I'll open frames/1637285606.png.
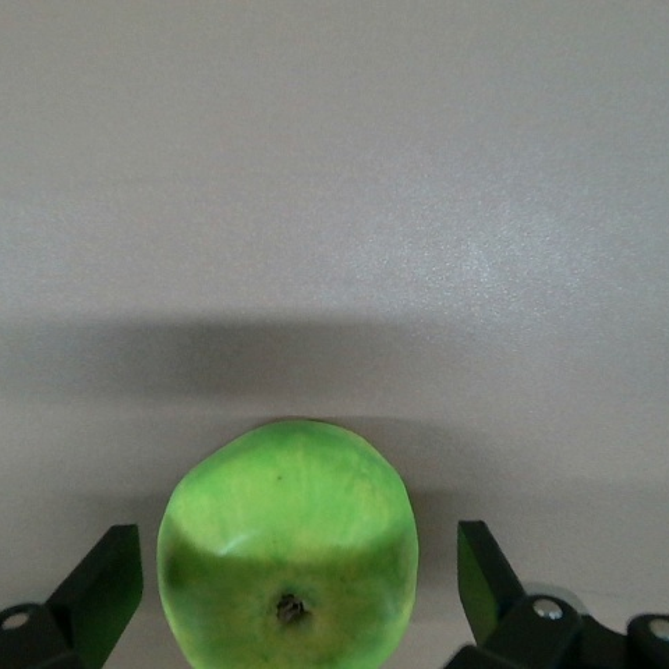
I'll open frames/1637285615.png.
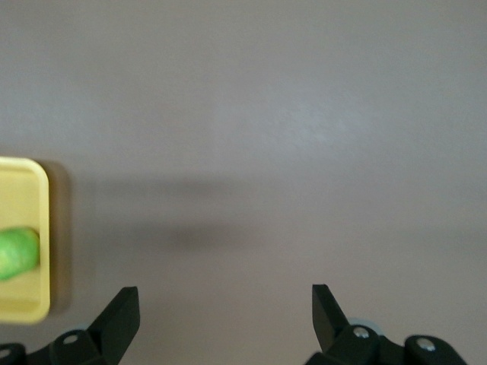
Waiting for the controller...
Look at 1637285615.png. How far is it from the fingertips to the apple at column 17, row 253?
From the fingertips, the distance to the apple at column 17, row 253 comes to 0.420 metres.

